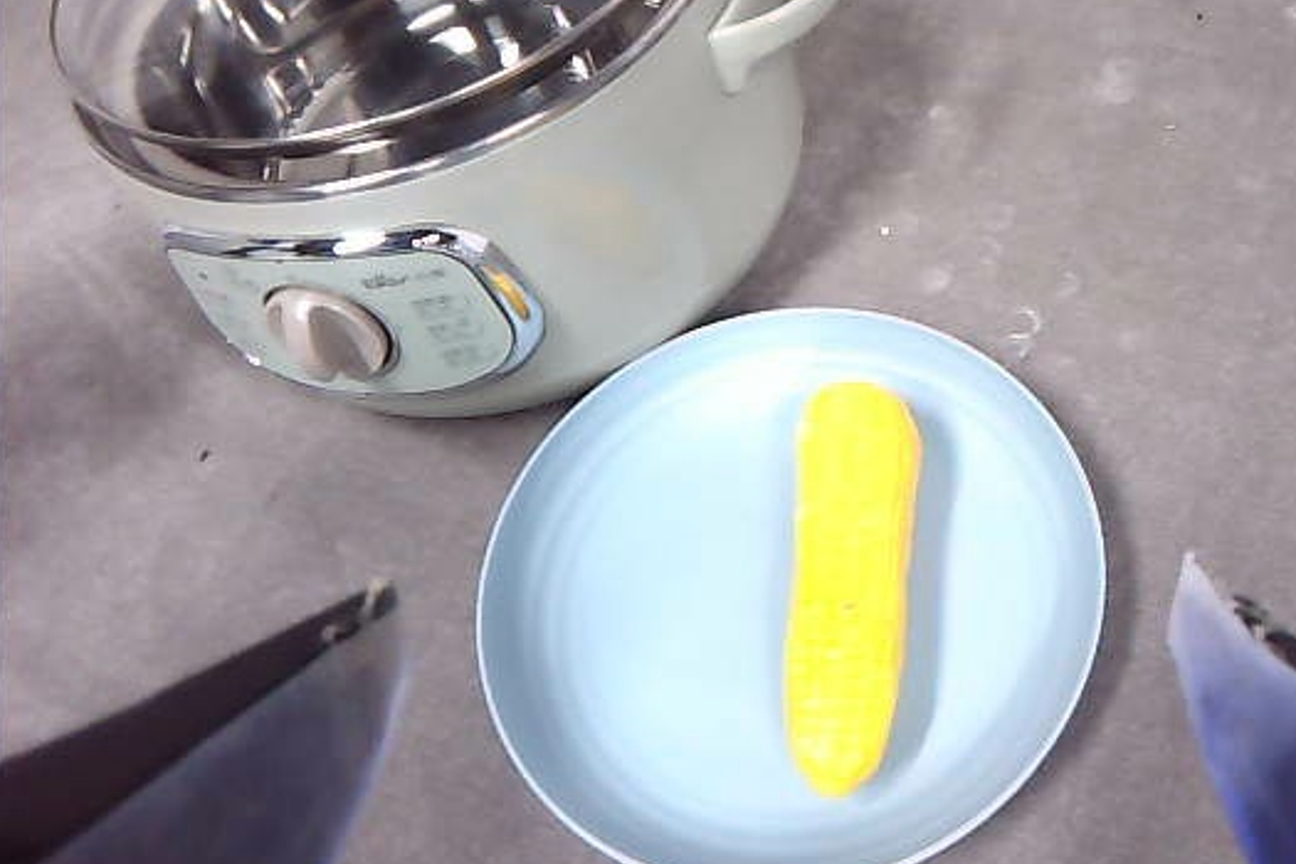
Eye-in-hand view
1. Tell me the width of the corn at 855,578 in the real world. Use a full sentence.
The corn at 855,578 measures 0.034 m across.
2. How far would I have to move to get from the steamer at 657,208 to the corn at 855,578 in a straight line? Use a full sentence.
The steamer at 657,208 and the corn at 855,578 are 0.139 m apart.
3. Can you tell how far the steamer at 657,208 is from the camera? Use a full sentence.
The steamer at 657,208 is at a depth of 0.370 m.
4. how big is the corn at 855,578 lengthwise
Use a full sentence.
End to end, the corn at 855,578 spans about 0.129 m.
